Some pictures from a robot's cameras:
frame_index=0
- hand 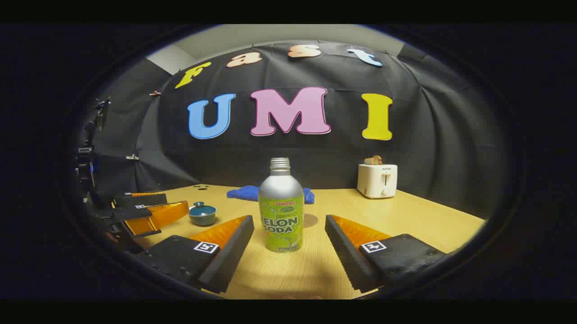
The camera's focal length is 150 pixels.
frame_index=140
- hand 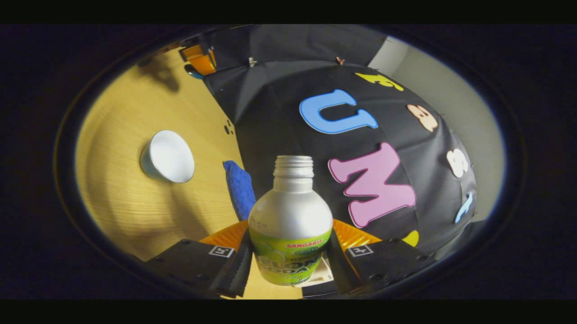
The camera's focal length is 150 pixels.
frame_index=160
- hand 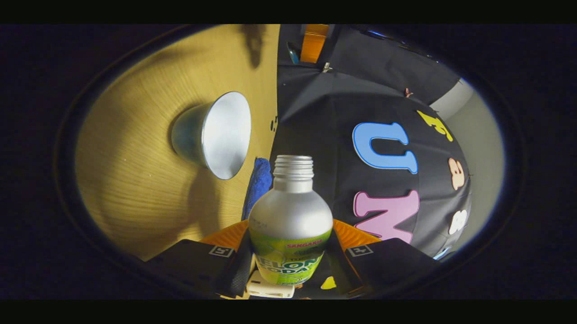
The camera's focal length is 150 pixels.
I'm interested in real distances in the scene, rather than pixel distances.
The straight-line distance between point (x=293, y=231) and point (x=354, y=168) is fifty-three centimetres.
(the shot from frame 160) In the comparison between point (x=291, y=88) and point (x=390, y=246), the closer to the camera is point (x=390, y=246).
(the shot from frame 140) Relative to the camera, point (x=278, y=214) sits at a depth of nine centimetres.
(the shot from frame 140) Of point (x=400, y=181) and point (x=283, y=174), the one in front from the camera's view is point (x=283, y=174).
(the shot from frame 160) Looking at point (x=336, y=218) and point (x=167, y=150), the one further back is point (x=336, y=218).
